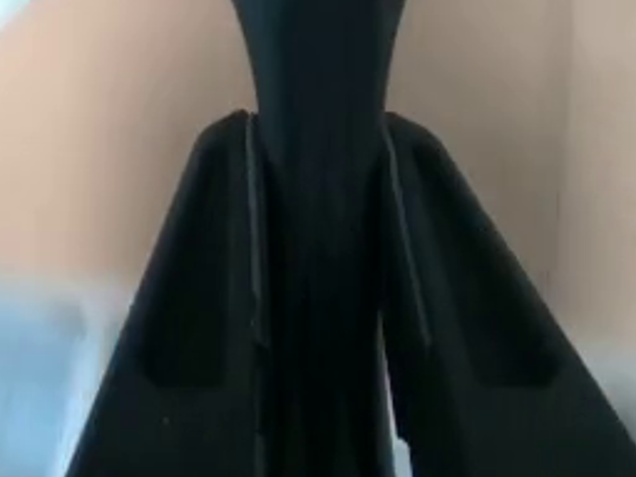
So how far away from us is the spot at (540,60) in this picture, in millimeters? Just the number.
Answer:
201
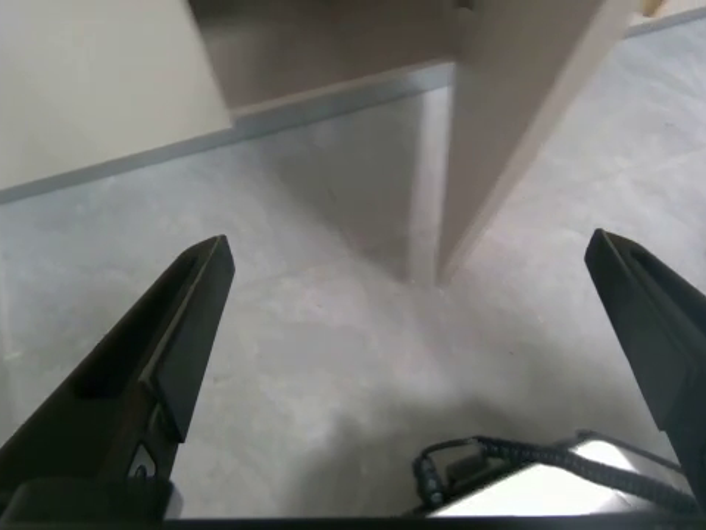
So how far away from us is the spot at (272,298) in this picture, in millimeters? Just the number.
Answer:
782
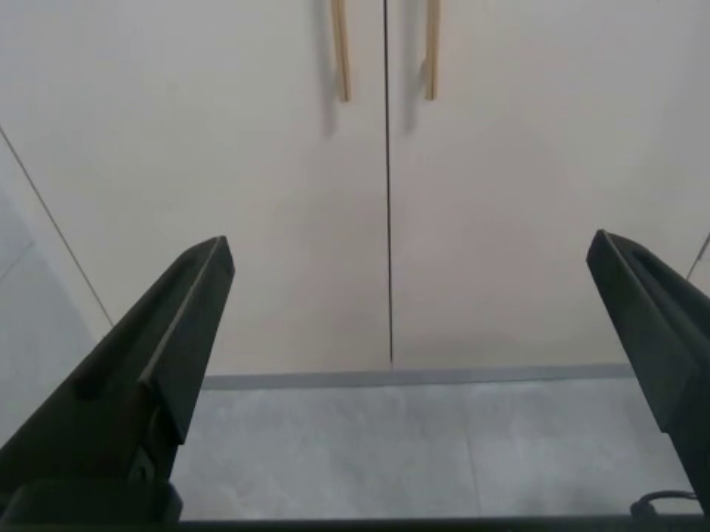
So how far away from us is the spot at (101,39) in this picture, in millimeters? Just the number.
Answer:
435
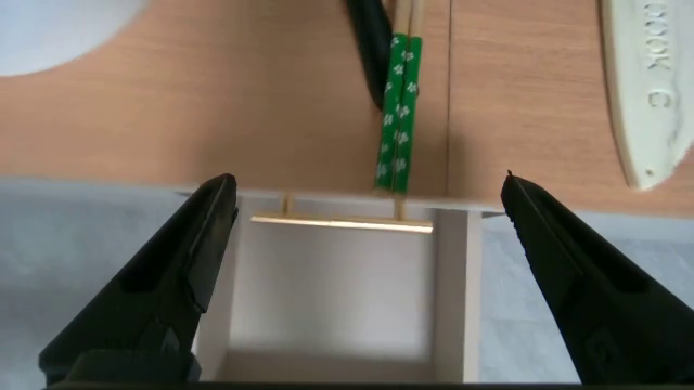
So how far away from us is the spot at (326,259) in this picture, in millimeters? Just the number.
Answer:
584
